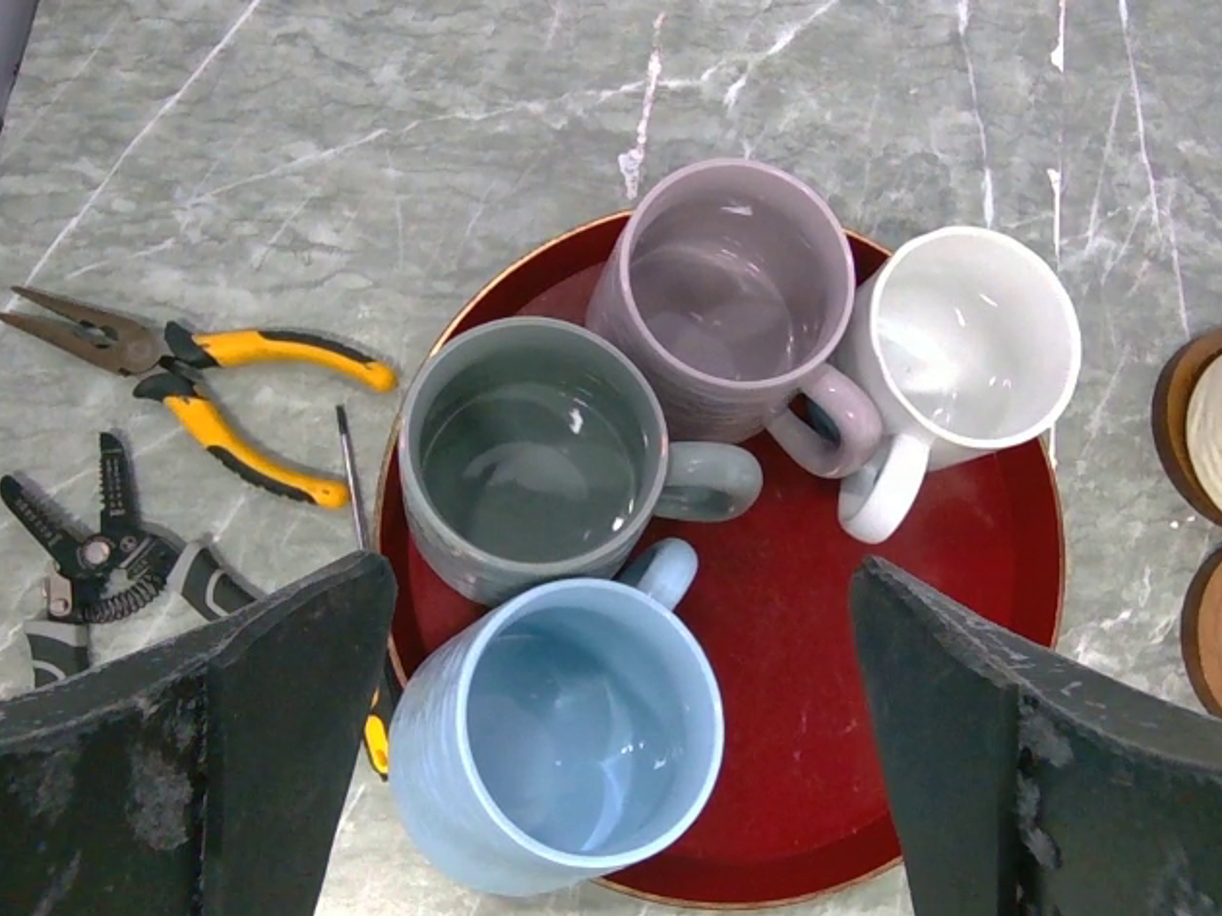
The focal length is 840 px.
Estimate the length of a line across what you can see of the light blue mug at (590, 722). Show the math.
True size ≈ 11.7 cm
Edge pixels: (393, 795), (713, 678)
Size in the image = √((713 - 393)² + (795 - 678)²) = 341 px
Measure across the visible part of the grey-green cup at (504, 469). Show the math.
True size ≈ 9.3 cm
Edge pixels: (406, 516), (655, 398)
Size in the image = √((655 - 406)² + (516 - 398)²) = 276 px
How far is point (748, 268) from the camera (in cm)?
37.7
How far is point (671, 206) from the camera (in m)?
0.331
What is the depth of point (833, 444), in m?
0.342
